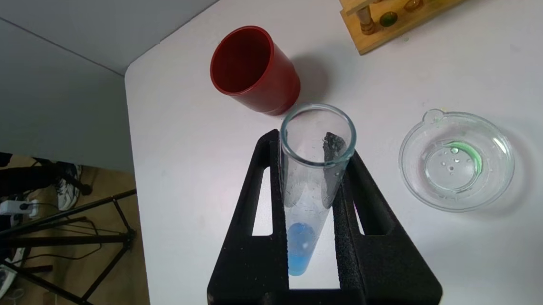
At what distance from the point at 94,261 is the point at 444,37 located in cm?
195.0

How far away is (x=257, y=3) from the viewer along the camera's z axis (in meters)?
0.47

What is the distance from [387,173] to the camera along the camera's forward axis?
32.6 centimetres

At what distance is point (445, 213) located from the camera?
11.51 inches

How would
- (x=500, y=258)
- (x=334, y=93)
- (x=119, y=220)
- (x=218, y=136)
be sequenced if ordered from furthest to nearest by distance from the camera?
(x=119, y=220) → (x=218, y=136) → (x=334, y=93) → (x=500, y=258)

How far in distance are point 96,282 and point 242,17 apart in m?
1.40

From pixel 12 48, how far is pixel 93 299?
62.70 inches

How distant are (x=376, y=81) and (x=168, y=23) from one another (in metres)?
0.37

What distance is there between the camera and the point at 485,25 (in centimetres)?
31.3

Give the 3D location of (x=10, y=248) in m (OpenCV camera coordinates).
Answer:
(-0.955, 0.352, 1.134)

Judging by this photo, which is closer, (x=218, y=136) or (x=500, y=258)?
(x=500, y=258)

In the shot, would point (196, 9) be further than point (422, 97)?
Yes

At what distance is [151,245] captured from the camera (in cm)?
46.3

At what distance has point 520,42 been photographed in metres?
0.29

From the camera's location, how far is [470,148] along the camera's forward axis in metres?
0.29

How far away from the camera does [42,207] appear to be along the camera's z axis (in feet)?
6.70

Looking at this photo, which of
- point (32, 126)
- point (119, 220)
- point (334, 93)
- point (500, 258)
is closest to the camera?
point (500, 258)

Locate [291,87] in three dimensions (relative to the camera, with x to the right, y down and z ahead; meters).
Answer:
(0.025, -0.080, 0.373)

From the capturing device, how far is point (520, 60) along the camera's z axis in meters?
0.29

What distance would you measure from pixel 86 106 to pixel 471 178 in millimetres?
724

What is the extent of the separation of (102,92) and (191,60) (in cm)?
25.6

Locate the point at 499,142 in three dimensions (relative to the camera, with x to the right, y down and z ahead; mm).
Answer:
(198, -9, 259)

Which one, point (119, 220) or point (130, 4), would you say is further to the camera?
point (119, 220)
